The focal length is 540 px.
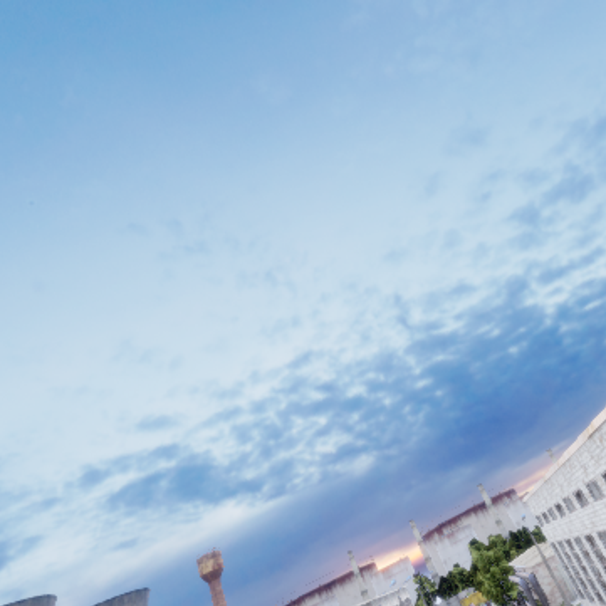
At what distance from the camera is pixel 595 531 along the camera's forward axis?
34647 mm

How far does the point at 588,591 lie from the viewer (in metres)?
48.9

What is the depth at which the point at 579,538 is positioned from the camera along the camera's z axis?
4289cm

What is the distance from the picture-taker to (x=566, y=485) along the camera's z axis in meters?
36.5

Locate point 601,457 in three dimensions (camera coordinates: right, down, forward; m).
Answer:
(15.12, 7.57, 26.40)

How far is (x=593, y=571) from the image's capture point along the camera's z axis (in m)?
41.3

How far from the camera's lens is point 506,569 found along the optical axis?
230 ft

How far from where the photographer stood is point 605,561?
3813 centimetres

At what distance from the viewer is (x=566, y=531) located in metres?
43.6

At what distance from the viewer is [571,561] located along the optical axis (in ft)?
164
